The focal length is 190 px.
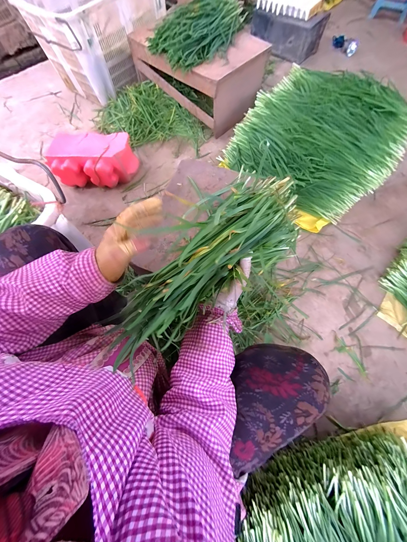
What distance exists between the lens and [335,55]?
4.165 feet

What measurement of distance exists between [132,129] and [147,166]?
0.208 m

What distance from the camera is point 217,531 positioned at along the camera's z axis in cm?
19.5

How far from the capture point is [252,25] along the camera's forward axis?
124.9 cm

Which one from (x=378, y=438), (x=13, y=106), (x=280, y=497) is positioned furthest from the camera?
(x=13, y=106)

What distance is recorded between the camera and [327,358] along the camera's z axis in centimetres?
66.7

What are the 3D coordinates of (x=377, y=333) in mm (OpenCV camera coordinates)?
(610, 221, 684)

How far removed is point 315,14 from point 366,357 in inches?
72.67

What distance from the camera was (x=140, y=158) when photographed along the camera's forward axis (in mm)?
1016

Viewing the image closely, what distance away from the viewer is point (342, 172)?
0.738 m

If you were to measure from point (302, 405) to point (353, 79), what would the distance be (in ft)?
4.565

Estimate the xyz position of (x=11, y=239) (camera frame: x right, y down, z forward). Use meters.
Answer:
(-0.332, -0.055, 0.336)

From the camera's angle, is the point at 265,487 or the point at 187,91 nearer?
the point at 265,487

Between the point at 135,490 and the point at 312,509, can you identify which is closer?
the point at 135,490

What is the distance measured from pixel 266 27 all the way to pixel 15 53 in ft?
5.571

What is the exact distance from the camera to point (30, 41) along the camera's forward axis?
1.334 m

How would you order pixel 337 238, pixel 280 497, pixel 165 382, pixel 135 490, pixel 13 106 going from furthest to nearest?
pixel 13 106 → pixel 337 238 → pixel 280 497 → pixel 165 382 → pixel 135 490

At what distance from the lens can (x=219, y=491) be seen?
24.3 cm

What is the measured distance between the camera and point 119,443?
0.546 ft

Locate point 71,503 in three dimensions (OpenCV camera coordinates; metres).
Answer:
(-0.069, 0.122, 0.102)

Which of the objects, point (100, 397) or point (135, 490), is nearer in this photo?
point (135, 490)

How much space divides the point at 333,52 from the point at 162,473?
215.3 centimetres

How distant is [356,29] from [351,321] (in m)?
2.119
